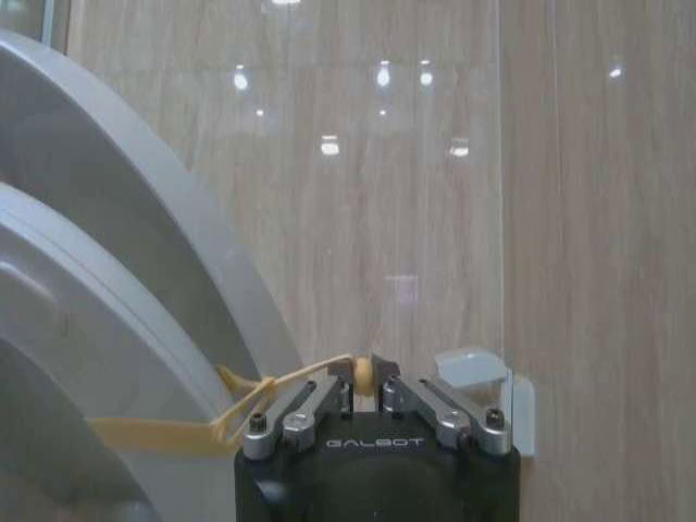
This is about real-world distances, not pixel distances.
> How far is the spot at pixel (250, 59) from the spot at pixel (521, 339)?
726 millimeters
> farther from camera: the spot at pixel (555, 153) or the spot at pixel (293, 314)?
the spot at pixel (293, 314)
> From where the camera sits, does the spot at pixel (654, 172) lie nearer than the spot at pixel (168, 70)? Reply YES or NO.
YES
